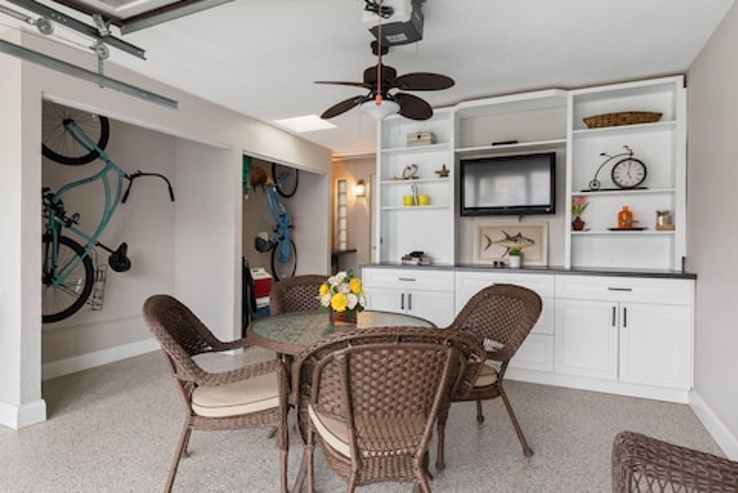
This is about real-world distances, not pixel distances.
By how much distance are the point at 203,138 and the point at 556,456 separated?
154 inches

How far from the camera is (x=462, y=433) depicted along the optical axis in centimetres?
311

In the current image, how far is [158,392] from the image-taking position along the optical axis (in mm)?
3664

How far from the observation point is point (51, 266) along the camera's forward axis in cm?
394

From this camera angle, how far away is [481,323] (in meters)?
3.19

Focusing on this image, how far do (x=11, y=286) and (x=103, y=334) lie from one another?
1676 mm

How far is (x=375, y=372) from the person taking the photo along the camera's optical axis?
169 centimetres

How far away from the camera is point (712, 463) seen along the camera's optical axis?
4.73ft

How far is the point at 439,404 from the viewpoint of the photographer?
70.4 inches

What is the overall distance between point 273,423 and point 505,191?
338cm

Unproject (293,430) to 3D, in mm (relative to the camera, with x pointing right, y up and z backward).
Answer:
(-515, -1245, -3115)

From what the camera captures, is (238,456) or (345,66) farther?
(345,66)

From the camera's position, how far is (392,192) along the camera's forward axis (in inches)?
209

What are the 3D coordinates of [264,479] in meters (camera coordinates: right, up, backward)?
(-0.55, -1.22, -2.40)

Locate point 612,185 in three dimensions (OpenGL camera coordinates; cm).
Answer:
(221, 56, -453)

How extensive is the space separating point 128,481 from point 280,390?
1.01m

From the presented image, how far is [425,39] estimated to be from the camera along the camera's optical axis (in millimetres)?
3287

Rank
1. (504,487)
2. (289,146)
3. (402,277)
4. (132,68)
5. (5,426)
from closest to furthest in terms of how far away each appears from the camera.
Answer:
(504,487) < (5,426) < (132,68) < (402,277) < (289,146)

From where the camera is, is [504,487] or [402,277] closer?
[504,487]

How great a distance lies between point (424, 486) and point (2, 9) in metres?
3.16

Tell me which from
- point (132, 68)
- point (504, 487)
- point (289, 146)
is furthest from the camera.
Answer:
point (289, 146)

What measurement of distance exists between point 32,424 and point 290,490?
1.98 meters

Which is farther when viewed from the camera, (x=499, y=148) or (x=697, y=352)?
(x=499, y=148)
